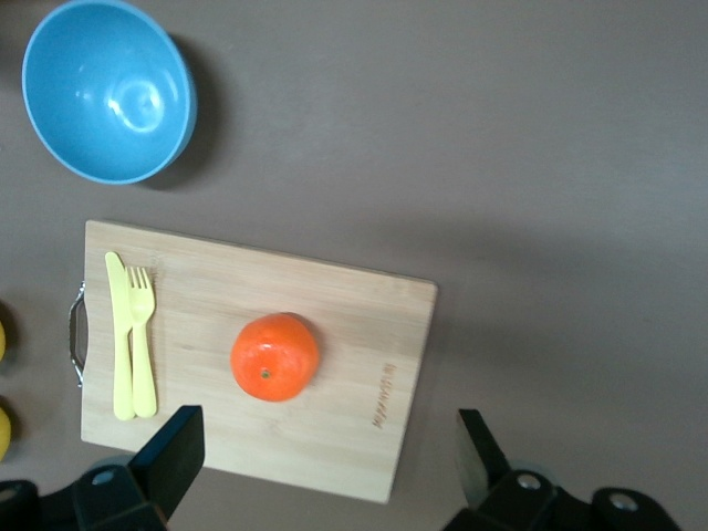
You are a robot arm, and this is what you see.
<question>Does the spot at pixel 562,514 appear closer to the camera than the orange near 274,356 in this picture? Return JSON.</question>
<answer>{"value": true}</answer>
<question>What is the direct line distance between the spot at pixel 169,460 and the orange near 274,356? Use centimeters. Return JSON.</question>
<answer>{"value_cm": 23.0}</answer>
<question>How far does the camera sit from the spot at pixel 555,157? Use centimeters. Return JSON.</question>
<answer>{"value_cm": 37.1}</answer>
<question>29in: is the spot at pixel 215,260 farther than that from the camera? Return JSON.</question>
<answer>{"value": false}</answer>
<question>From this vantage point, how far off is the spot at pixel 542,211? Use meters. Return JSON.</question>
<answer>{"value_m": 0.381}</answer>
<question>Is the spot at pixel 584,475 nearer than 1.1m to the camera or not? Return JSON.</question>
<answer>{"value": true}</answer>
